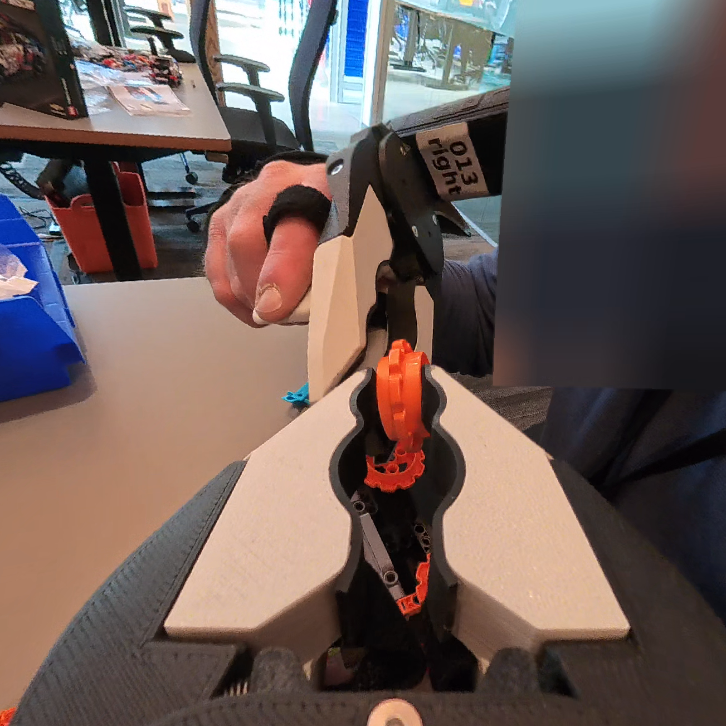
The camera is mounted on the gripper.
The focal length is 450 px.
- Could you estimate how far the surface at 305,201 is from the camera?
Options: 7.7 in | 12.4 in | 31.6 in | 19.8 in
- 7.7 in
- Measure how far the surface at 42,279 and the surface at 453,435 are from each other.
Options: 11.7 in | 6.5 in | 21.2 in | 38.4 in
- 21.2 in
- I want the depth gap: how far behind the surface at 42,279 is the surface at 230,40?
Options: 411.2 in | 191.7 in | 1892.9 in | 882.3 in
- 191.7 in
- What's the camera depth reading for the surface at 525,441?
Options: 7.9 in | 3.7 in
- 3.7 in
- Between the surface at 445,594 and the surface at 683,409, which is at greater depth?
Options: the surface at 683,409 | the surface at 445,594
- the surface at 683,409
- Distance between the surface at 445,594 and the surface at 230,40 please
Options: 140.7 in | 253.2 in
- 253.2 in
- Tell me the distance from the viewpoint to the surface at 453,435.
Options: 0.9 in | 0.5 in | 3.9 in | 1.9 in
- 3.9 in
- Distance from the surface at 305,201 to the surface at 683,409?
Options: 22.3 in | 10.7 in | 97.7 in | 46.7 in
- 10.7 in
